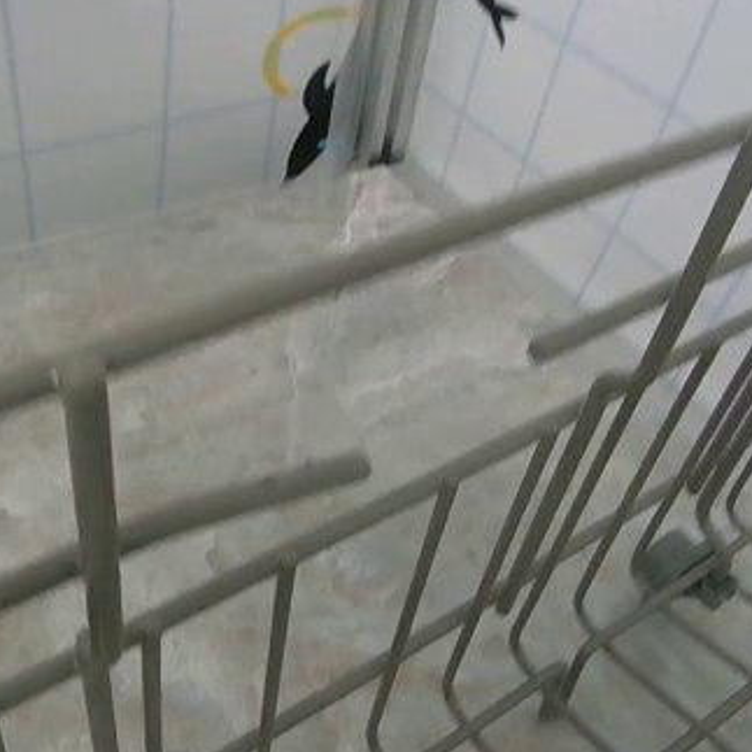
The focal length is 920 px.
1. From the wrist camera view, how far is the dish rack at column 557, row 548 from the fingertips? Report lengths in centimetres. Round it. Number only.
19
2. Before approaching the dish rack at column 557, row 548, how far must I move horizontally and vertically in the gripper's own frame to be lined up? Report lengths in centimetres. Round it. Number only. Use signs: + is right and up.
7, -11
